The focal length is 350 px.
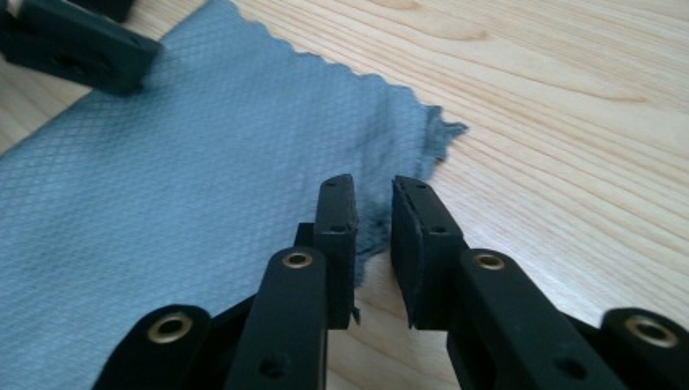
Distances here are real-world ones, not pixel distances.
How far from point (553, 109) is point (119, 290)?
16.2 centimetres

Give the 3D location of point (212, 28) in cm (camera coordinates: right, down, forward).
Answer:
(-5.6, -7.0, 14.8)

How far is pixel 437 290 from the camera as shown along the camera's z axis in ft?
0.241

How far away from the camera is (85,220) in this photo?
0.115 metres

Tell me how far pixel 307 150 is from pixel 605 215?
10.2 cm

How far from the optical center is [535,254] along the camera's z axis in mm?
110

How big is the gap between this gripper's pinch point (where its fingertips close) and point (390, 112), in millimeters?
42

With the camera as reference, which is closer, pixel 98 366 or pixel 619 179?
pixel 98 366

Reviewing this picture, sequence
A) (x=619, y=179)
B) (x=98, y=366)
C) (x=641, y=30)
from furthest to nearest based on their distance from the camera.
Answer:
(x=641, y=30)
(x=619, y=179)
(x=98, y=366)

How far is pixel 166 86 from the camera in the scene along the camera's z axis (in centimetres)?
14.0

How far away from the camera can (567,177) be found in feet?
0.396

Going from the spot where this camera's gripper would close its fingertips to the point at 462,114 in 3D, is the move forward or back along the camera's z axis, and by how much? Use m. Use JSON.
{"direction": "forward", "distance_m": 0.020}

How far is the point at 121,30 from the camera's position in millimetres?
120

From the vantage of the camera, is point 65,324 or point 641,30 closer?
point 65,324

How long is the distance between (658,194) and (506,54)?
75mm

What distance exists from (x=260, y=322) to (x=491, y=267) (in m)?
0.044

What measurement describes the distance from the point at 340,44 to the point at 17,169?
0.414 feet

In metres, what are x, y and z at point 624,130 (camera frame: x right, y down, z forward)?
(0.103, -0.024, 0.129)

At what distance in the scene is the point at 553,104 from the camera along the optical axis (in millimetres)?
134

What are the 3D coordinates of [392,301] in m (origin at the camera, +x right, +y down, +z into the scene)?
(0.014, 0.032, 0.104)

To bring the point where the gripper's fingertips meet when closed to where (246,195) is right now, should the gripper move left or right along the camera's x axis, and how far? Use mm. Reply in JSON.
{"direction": "left", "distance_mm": 42}

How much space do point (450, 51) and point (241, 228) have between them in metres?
0.110

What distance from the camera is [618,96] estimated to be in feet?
0.444

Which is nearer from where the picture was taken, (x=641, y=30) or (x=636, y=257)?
(x=636, y=257)

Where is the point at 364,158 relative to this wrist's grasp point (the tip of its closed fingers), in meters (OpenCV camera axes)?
(-0.002, -0.019, 0.010)

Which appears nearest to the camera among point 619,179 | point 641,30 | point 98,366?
point 98,366

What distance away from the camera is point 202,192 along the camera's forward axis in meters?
0.120
